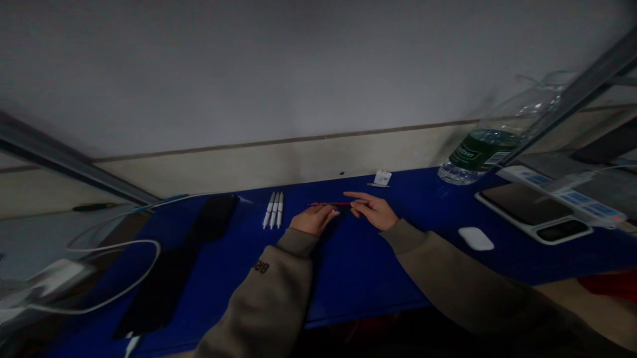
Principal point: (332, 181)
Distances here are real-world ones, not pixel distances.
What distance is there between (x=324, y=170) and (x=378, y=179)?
0.16 metres

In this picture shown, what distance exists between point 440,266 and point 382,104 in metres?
0.44

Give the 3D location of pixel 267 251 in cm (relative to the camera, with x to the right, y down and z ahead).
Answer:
(-11.6, 16.6, 28.9)

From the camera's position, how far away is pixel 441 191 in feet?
1.70

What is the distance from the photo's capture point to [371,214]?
0.32 meters

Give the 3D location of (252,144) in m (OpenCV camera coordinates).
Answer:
(-0.189, -0.116, 0.385)

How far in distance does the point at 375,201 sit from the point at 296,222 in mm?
173

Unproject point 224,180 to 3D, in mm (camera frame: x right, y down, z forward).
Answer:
(-318, -5, 481)

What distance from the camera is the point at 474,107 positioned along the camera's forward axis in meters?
0.38

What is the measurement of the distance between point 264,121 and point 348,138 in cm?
20.2

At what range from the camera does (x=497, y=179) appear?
0.50 meters

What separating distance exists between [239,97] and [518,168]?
799mm

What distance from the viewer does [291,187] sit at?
0.54 metres

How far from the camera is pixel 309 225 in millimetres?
314

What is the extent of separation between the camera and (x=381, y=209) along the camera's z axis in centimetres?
33.1

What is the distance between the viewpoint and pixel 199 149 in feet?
1.28

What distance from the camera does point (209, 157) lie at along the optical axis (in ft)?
1.46

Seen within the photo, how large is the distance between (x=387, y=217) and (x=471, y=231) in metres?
0.20
